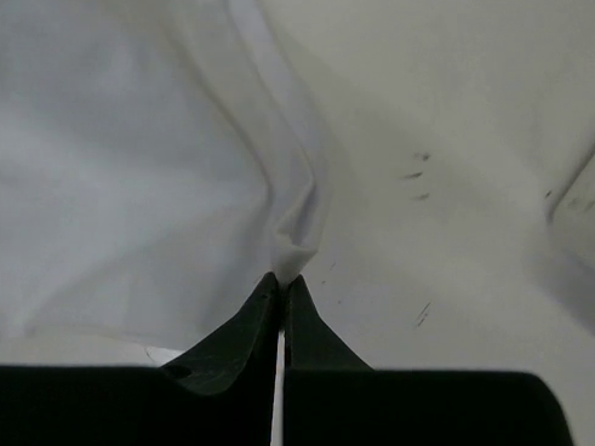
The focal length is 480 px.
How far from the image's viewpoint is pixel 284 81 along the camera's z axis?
203 millimetres

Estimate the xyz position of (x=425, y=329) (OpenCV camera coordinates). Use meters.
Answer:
(0.079, 0.066, 0.293)

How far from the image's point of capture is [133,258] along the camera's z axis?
0.674 feet

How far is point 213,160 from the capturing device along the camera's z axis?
0.658 feet

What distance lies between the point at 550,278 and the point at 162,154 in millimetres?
257

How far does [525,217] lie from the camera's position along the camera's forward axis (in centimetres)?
28.9

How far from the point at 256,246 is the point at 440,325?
0.148 meters

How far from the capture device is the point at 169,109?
0.193m

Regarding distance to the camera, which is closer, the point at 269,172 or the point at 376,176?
the point at 269,172

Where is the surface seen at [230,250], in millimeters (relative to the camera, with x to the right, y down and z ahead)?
(-29, 12, 208)

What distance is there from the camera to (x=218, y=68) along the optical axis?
0.636 feet

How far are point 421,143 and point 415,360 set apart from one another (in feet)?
0.449

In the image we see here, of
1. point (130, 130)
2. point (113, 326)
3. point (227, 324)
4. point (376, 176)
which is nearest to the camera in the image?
point (227, 324)

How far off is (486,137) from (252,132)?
0.460 ft

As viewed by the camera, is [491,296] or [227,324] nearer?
[227,324]

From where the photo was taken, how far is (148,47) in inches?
7.29

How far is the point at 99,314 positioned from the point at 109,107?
9.1 cm

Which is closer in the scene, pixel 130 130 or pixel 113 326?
pixel 130 130

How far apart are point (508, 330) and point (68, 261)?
10.53 inches

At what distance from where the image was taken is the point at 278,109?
8.03 inches

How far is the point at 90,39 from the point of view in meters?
0.181

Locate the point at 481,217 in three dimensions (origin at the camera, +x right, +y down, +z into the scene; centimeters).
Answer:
(10.9, -0.3, 27.9)

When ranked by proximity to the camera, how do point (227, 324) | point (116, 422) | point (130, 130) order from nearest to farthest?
point (116, 422), point (227, 324), point (130, 130)
